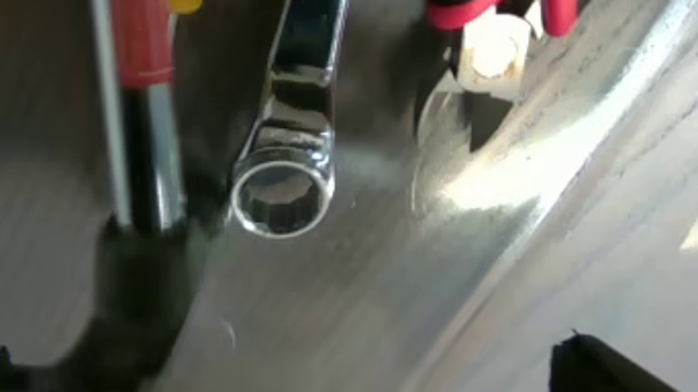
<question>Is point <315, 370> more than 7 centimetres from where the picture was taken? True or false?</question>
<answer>true</answer>
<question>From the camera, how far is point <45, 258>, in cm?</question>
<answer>13.5 centimetres or so.</answer>
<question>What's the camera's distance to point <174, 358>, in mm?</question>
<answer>That's 152 millimetres.</answer>
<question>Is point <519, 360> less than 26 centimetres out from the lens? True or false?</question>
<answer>true</answer>
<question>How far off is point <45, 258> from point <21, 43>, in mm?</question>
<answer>The distance is about 46 millimetres.</answer>
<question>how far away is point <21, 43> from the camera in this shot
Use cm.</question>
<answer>Roughly 11.2 centimetres from the viewpoint.</answer>
